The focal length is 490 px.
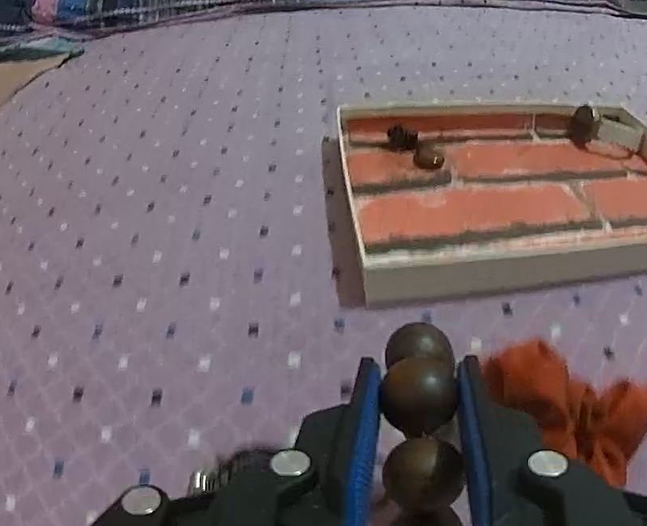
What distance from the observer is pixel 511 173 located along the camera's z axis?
16.76 inches

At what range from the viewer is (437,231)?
36.8 centimetres

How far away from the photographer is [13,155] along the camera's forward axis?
1.761 ft

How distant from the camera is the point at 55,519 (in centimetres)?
20.4

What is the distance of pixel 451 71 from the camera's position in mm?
625

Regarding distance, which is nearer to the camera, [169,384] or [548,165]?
[169,384]

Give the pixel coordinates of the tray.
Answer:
[541,270]

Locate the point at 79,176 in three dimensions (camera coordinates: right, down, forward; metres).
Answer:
(-0.262, -0.087, 0.473)

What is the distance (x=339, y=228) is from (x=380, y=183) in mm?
72

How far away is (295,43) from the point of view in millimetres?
780

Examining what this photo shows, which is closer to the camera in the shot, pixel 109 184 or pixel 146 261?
pixel 146 261

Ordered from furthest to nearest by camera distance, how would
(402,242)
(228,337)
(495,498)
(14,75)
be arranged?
(14,75), (402,242), (228,337), (495,498)

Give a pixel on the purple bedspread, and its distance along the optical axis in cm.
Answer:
[95,236], 39.0 cm

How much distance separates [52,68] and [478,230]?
85.4 centimetres

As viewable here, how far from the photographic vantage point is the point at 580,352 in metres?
0.267

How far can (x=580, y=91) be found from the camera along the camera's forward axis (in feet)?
1.879

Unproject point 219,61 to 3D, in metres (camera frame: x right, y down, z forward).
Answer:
(-0.175, -0.313, 0.728)

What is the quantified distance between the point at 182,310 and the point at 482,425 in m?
0.265

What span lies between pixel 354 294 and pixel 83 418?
190 millimetres

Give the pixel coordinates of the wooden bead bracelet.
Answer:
[419,395]
